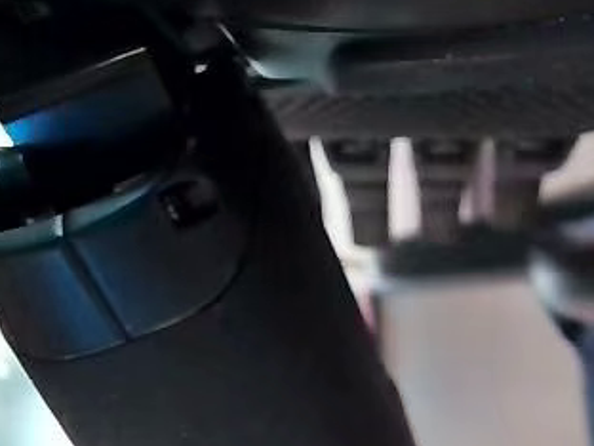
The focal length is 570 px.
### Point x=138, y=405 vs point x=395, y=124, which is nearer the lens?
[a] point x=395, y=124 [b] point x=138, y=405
b

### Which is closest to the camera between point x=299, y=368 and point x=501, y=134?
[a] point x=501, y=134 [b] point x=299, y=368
b

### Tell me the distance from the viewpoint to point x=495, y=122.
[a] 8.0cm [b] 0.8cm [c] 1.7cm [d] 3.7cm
a

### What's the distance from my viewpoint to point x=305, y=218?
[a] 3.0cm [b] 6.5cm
b

